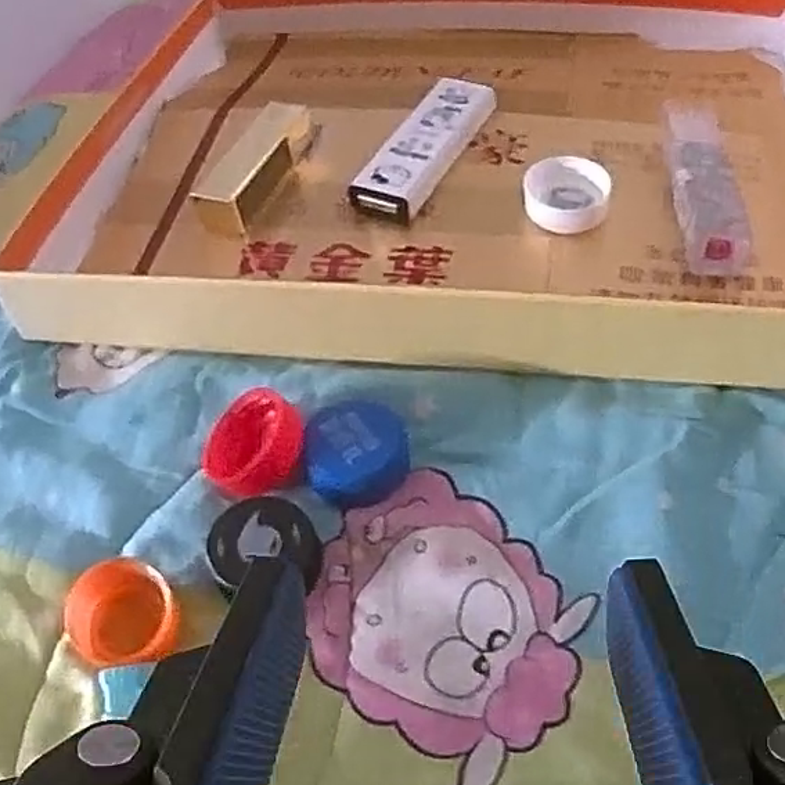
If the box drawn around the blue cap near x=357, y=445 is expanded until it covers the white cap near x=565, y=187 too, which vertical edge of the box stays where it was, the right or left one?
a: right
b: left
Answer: b
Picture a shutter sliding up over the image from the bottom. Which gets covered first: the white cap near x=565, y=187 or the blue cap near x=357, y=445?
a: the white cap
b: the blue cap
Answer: b
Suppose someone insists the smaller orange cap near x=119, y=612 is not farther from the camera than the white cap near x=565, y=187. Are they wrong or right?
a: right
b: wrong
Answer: a
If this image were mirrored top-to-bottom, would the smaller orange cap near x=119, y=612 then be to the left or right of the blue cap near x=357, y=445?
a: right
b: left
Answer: b
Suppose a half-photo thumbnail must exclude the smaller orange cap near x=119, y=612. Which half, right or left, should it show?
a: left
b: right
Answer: b
